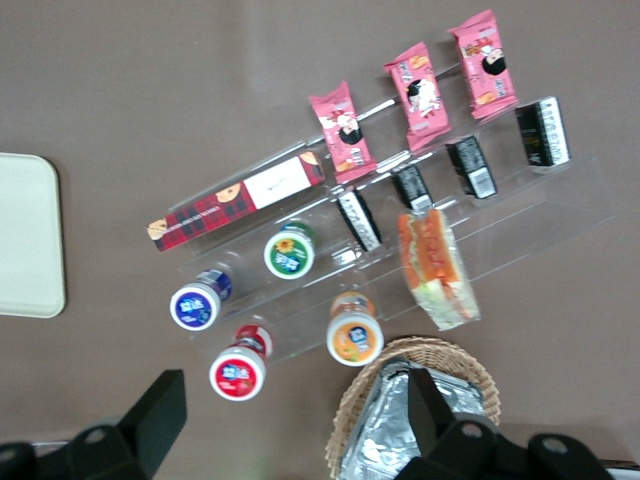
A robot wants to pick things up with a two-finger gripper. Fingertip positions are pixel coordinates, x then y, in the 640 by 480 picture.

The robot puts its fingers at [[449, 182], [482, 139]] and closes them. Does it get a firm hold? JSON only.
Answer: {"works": true}

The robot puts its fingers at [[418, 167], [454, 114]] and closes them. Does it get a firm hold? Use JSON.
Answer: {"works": false, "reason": "slips"}

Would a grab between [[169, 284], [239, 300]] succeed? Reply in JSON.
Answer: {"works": true}

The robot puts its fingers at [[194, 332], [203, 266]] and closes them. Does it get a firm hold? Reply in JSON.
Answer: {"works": true}

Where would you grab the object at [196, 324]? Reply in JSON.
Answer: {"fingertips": [[180, 278], [224, 321]]}

